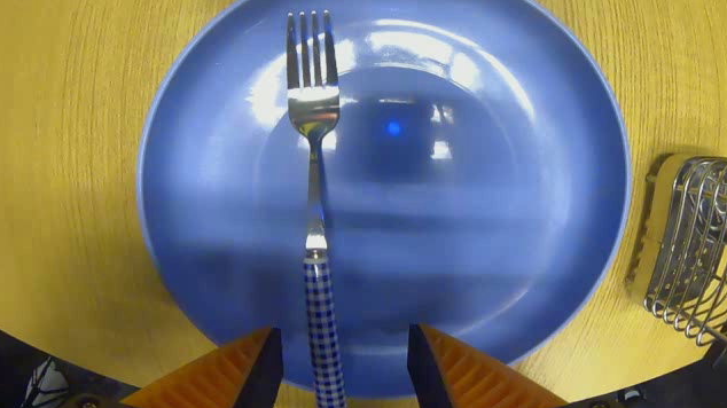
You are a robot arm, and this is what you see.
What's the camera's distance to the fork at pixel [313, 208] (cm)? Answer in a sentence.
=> The fork at pixel [313, 208] has a depth from the camera of 15.6 cm.
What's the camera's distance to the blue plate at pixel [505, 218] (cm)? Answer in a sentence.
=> The blue plate at pixel [505, 218] has a depth from the camera of 16.6 cm.
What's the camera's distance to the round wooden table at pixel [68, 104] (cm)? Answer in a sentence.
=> The round wooden table at pixel [68, 104] has a depth from the camera of 16.0 cm.
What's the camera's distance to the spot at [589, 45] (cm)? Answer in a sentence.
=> The spot at [589, 45] has a depth from the camera of 15.3 cm.
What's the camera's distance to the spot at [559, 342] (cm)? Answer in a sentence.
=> The spot at [559, 342] has a depth from the camera of 18.7 cm.
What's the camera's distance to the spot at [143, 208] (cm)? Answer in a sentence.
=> The spot at [143, 208] has a depth from the camera of 13.3 cm.
